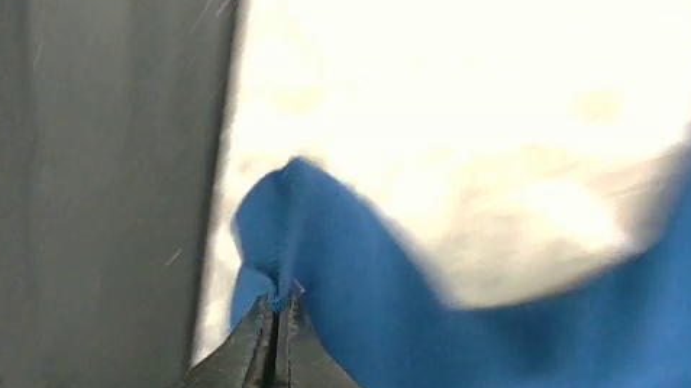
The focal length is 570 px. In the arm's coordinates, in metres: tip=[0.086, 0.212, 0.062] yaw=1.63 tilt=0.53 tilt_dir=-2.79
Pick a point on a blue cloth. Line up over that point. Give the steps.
Blue cloth: pixel (641, 351)
Going straight down, the gripper lands at: (303, 255)
Gap right in the picture ≈ 0.107 m
Gap up in the picture ≈ -0.025 m
Picture right, in the arm's axes = (cos(yaw), sin(yaw)) = (cos(1.63), sin(1.63)) = (-0.059, 0.998)
Picture up, in the arm's axes = (-sin(yaw), cos(yaw)) = (-0.998, -0.059)
Move = gap right × picture right + gap up × picture up = 0.107 × (-0.059, 0.998) + (-0.025) × (-0.998, -0.059) = (0.019, 0.108) m
Target = tip + move = (0.086, 0.212) + (0.019, 0.108) = (0.105, 0.320) m
Length of the move = √(0.019² + 0.108²) = 0.110 m
Lined up before the move (within 0.02 m)? 0.110 ≥ 0.02, so no
